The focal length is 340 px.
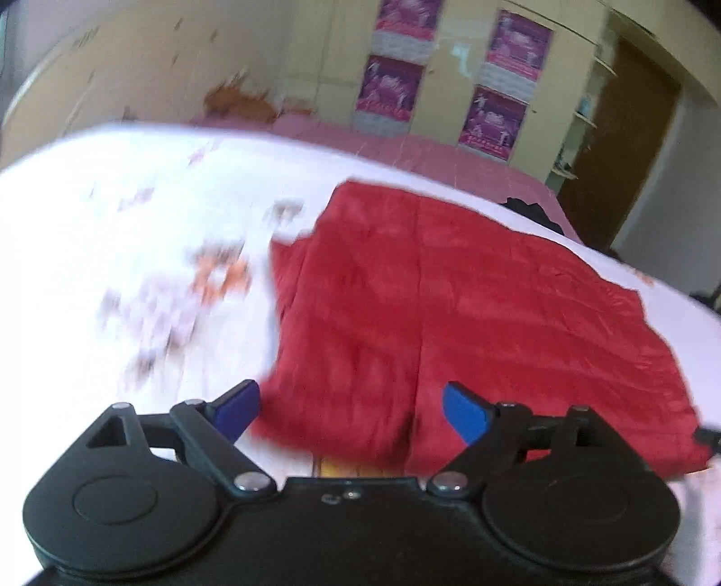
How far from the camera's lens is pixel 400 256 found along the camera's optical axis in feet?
0.934

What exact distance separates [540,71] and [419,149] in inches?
45.88

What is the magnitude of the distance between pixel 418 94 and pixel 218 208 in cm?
204.9

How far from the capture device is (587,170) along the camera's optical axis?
218.8cm

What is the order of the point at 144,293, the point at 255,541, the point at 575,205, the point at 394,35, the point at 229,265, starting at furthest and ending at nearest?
the point at 575,205 → the point at 394,35 → the point at 229,265 → the point at 144,293 → the point at 255,541

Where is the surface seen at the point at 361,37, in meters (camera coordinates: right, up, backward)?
(0.045, 1.726, -1.652)

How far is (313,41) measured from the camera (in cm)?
170.8

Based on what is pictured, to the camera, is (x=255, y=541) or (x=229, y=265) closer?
(x=255, y=541)

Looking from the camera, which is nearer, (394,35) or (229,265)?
(229,265)

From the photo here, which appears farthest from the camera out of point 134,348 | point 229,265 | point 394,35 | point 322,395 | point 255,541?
point 394,35

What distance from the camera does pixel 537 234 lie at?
1.604 feet

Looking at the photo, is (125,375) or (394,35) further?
(394,35)

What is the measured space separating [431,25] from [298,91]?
1021 mm

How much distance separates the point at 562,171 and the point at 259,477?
278.5cm

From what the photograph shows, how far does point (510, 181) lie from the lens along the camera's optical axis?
1474 millimetres

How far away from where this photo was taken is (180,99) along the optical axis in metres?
1.077

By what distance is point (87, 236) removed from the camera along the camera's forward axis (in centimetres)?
27.5

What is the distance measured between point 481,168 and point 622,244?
2191 mm

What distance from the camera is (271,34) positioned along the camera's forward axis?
4.842ft

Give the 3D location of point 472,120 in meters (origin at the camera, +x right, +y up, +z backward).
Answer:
(0.787, 1.231, -1.891)

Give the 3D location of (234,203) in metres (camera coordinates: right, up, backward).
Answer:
(-0.141, 0.120, -0.365)

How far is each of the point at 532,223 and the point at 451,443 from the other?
0.493 metres

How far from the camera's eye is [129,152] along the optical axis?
0.425 m
